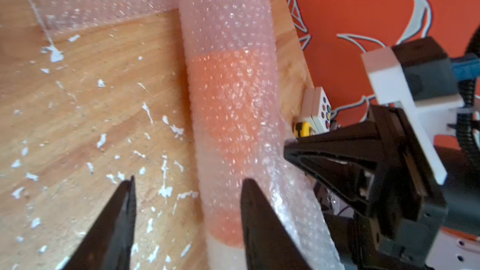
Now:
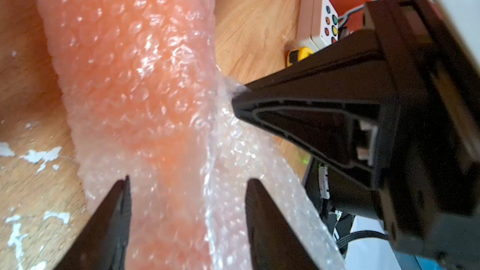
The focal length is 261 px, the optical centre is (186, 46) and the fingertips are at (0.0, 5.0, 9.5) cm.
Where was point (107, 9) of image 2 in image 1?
[224, 75]
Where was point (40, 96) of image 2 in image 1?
[180, 98]
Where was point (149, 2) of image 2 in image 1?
[243, 74]
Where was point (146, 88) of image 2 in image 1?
[237, 114]
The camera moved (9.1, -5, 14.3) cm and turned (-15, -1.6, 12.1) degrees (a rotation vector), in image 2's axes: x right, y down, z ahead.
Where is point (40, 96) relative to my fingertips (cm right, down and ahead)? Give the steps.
Same point in image 1: (180, 98)
Lens distortion: small
Without the rotation = (180, 98) rotated by (15, 1.6, -12.1) degrees = (191, 29)
Disparity in x = 191 − 40 = 151 px
Pixels from centre = 191 − 186 = 5 px
Depth = (focal length × move right − pixels from centre × move ahead) ÷ disparity = (261 × 9.1 − 5 × 14.3) ÷ 151 = (2375.1 − 71.5) ÷ 151 = 2303.6 ÷ 151 = 15.3 cm
Right of the camera = (x − centre x) × depth ÷ focal length = (40 − 186) × 15.3 ÷ 261 = -8.6 cm
Down from the camera = (y − centre y) × depth ÷ focal length = (96 − 46) × 15.3 ÷ 261 = 2.9 cm
Offset = (right, down, depth) − fingertips = (-8.6, 2.9, 15.3) − (0.0, 5.0, 9.5) = (-8.6, -2.1, 5.8) cm
Between the fingers? no
